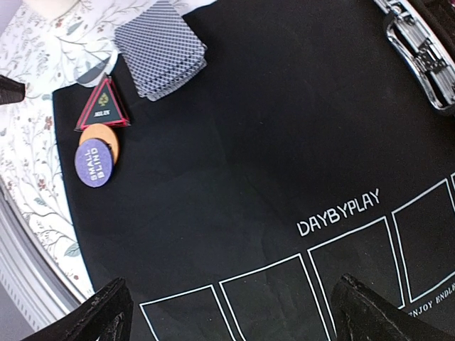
Q1. Is the purple disc positioned less than 14 cm from the arm's fingertips? Return a boolean.
A1. False

